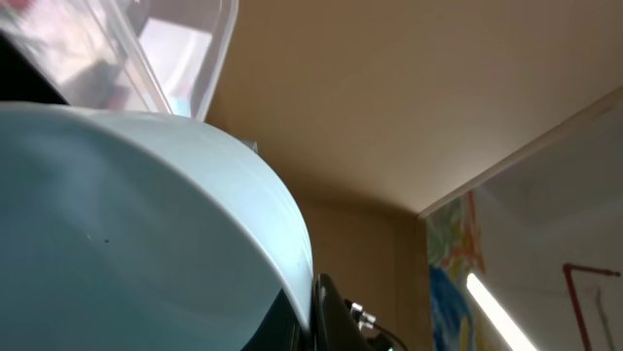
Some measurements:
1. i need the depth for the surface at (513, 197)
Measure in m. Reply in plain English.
The distance between the lens and the surface at (513, 197) is 2.286 m.
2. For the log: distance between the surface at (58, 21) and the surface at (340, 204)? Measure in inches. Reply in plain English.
The estimated distance from the surface at (340, 204) to the surface at (58, 21) is 45.6 in.
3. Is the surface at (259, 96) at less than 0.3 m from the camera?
no
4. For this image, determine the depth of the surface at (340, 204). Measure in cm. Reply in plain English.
Looking through the camera, the surface at (340, 204) is about 129.8 cm away.
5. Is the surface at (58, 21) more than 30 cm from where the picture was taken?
no
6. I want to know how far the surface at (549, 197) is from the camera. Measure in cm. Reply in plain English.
The range from the camera to the surface at (549, 197) is 213.5 cm.
